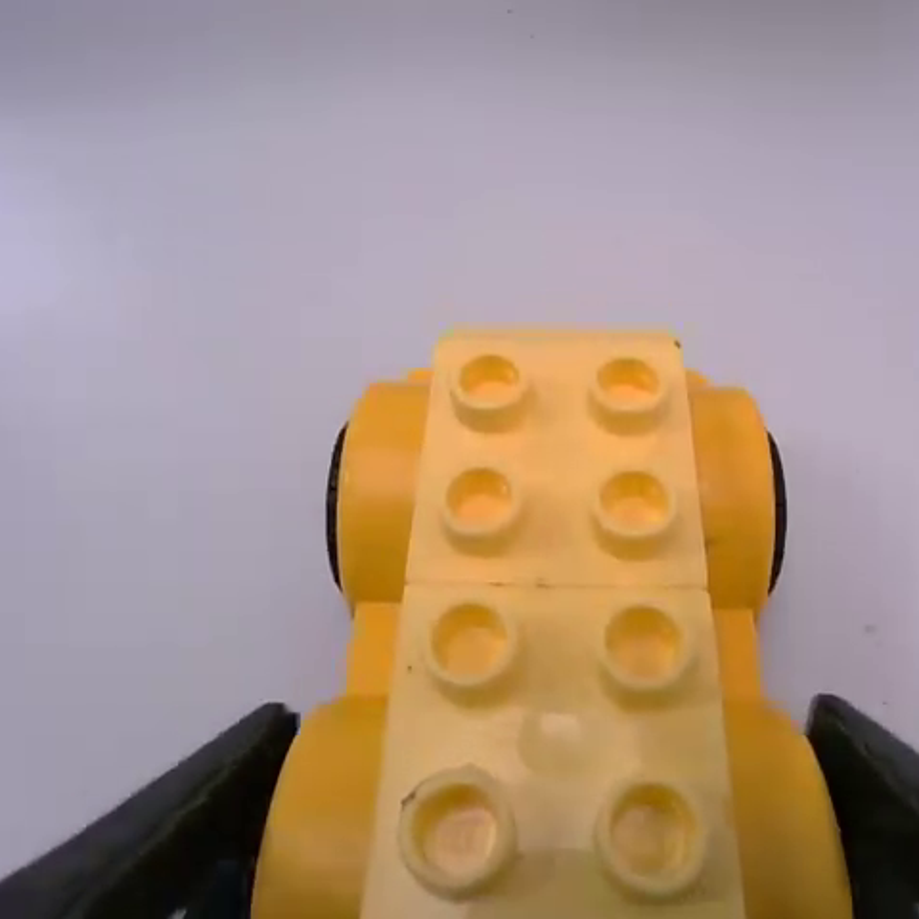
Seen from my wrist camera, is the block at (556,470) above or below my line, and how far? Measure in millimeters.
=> 36 up
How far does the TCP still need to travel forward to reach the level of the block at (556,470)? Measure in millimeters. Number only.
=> 6
